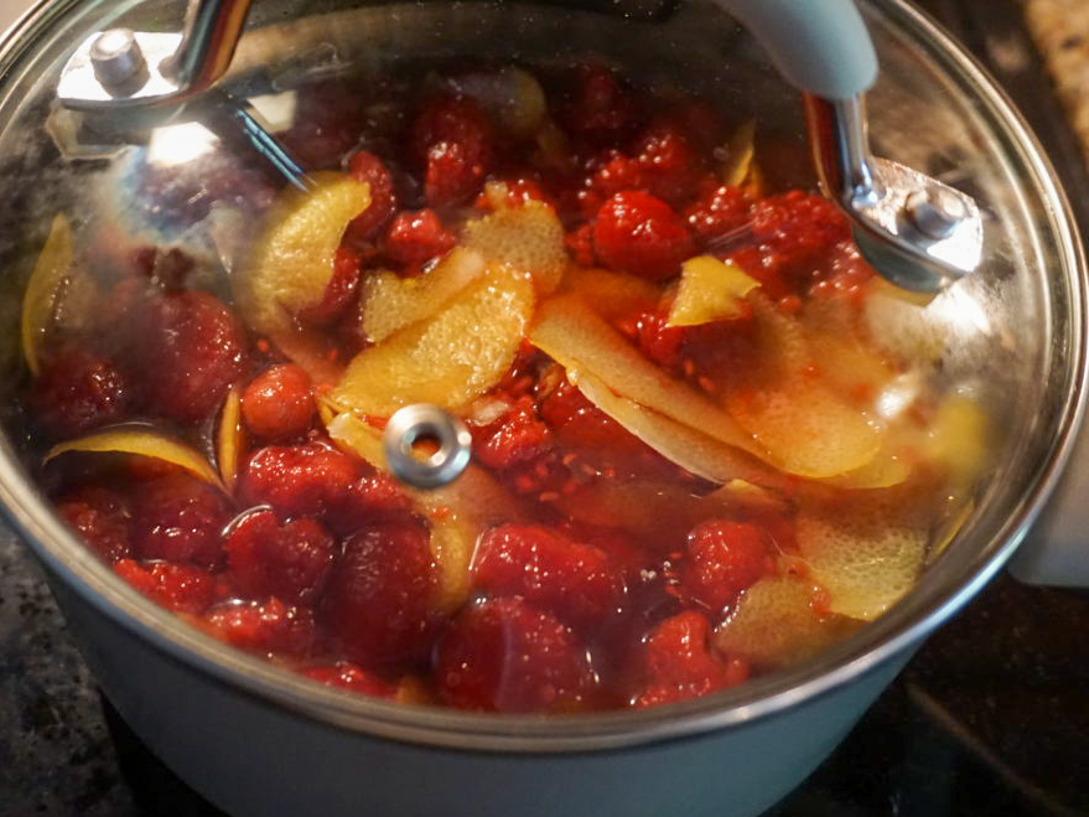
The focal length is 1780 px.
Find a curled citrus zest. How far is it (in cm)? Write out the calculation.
Location: (628, 368)
Endpoints: (538, 313), (761, 455)
Size in the image = √((761 - 538)² + (455 - 313)²) = 264 px
Real size ≈ 4.3 cm
Distance = focal length × real size / size in the image = 1780 × 4.3 / 264 = 29.0 cm
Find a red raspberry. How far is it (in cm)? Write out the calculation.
Location: (511, 660)
Endpoints: (436, 652), (591, 667)
Size in the image = √((591 - 436)² + (667 - 652)²) = 156 px
Real size ≈ 2.3 cm
Distance = focal length × real size / size in the image = 1780 × 2.3 / 156 = 26.2 cm
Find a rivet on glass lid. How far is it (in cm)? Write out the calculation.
Location: (421, 434)
Endpoints: (384, 429), (467, 461)
Size in the image = √((467 - 384)² + (461 - 429)²) = 89 px
Real size ≈ 1.4 cm
Distance = focal length × real size / size in the image = 1780 × 1.4 / 89 = 28.0 cm
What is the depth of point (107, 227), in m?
0.297
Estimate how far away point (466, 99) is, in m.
0.322
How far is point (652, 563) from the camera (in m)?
0.277
